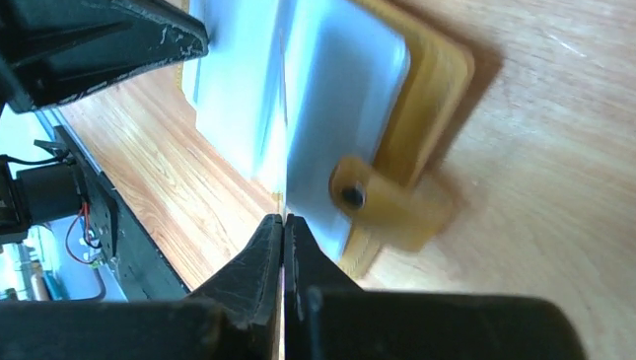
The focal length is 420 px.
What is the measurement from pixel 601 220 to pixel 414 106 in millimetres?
57

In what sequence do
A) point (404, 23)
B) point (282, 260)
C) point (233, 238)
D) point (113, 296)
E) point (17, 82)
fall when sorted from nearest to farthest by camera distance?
1. point (282, 260)
2. point (404, 23)
3. point (17, 82)
4. point (233, 238)
5. point (113, 296)

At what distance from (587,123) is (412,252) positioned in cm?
6.2

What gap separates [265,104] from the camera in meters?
0.18

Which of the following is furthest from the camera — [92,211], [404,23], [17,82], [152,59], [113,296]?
[113,296]

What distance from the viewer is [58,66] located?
17.4 centimetres

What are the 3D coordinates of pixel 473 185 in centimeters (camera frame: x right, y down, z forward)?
(4.7, 0.2, 13.2)

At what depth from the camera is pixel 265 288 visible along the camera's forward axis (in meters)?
0.08

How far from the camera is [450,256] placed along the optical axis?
14.4 centimetres

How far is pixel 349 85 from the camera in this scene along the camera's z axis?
14.3cm

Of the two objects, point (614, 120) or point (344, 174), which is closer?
point (614, 120)

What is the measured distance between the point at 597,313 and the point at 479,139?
54 mm

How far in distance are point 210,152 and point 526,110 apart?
176 millimetres

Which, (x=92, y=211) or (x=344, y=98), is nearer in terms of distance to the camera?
(x=344, y=98)

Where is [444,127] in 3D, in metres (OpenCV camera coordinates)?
(0.038, -0.016, 0.132)

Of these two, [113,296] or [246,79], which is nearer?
[246,79]

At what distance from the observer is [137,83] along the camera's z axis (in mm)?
304

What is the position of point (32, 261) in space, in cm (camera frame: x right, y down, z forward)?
(-74.3, 21.4, 103.7)

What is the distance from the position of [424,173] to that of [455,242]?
24 millimetres

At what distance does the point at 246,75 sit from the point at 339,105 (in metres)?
0.06

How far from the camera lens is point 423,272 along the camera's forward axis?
0.15 meters

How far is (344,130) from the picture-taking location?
14.9 cm

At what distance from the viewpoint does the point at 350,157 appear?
0.15 meters
